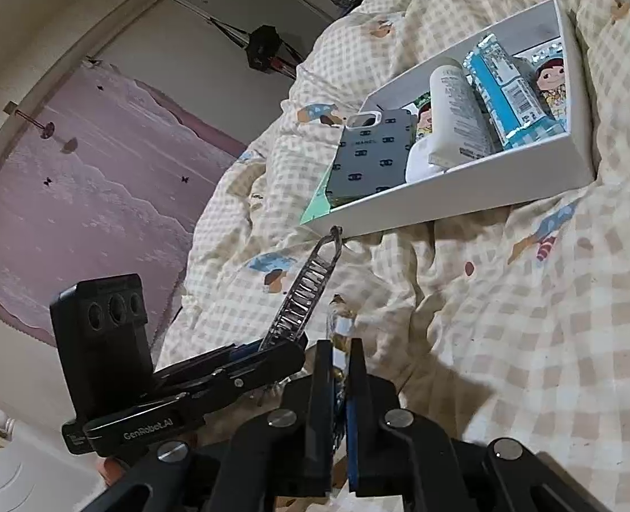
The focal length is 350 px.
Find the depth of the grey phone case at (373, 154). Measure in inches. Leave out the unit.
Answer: 12.6
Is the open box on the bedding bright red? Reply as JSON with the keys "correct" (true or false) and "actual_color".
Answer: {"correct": false, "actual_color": "white"}
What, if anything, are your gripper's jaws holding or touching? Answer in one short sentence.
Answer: They seem to be holding a shiny metallic item with a long looped end.
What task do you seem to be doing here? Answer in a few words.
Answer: Tidying small items into a box
